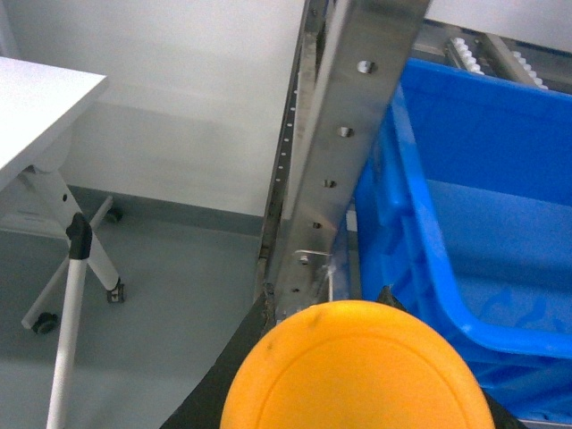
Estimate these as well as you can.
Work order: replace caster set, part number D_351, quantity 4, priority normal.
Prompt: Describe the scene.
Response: A metal post with a row of bolts or holes stands beside a large open bin on a grey floor. A white table with wheeled legs is at the left, in front of a pale wall. A rounded object fills the bottom of the view, close to the camera.

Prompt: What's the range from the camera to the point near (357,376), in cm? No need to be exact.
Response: Looking through the camera, the point near (357,376) is about 6 cm away.

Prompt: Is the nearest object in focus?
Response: No, the orange rounded object closest to the camera looks soft and blurry.

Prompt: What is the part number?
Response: The part number is D_351.

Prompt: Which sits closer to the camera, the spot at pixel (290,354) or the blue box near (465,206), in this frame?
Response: Between the blue box near (465,206) and the spot at pixel (290,354), the nearer to the camera turns out to be the spot at pixel (290,354).

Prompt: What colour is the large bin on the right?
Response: Bright blue

